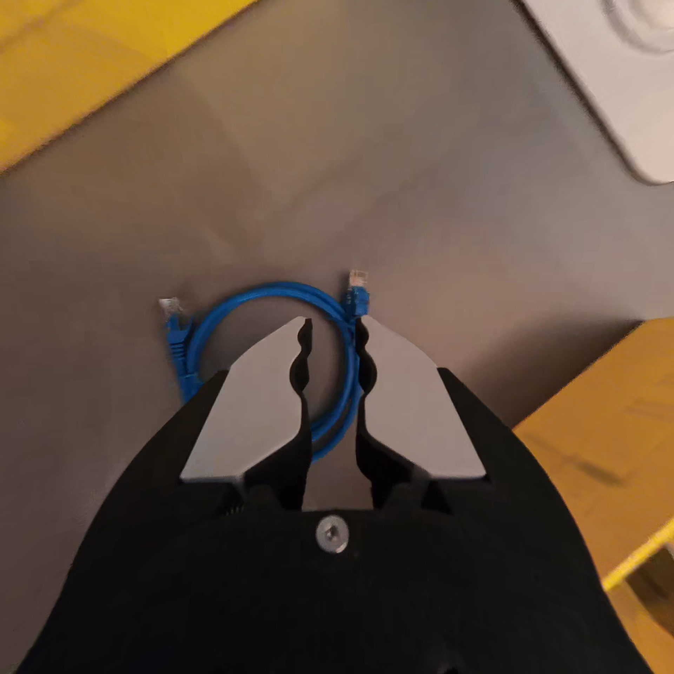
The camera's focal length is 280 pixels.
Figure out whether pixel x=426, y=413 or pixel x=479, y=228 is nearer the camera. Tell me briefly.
Pixel x=426, y=413 is closer to the camera.
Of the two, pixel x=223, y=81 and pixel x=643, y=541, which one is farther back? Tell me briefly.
Probably pixel x=223, y=81.
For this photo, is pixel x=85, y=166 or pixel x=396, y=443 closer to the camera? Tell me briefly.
Pixel x=396, y=443 is nearer.
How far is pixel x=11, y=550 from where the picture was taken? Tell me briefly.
178 mm.
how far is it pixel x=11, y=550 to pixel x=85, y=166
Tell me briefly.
Around 246 mm, point to point.
